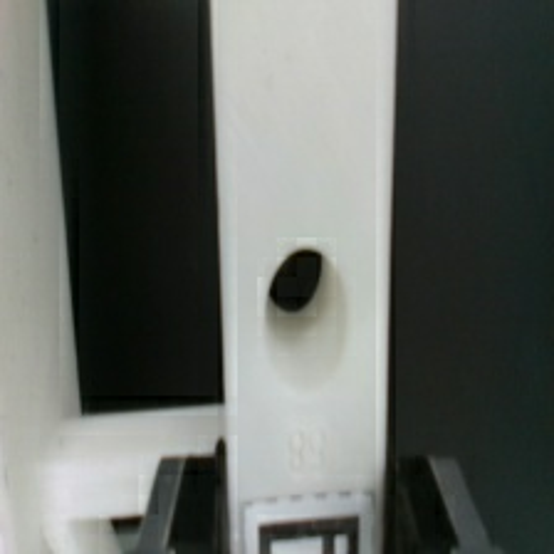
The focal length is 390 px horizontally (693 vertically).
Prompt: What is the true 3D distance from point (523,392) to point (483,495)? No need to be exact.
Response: 0.03 metres

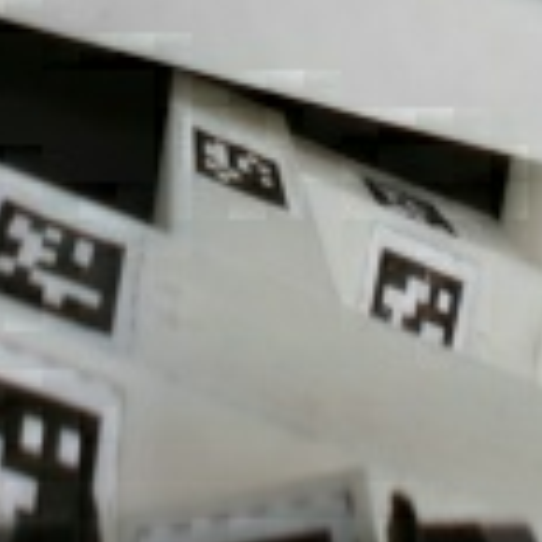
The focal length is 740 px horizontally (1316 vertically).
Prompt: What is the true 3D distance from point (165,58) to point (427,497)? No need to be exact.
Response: 0.08 metres

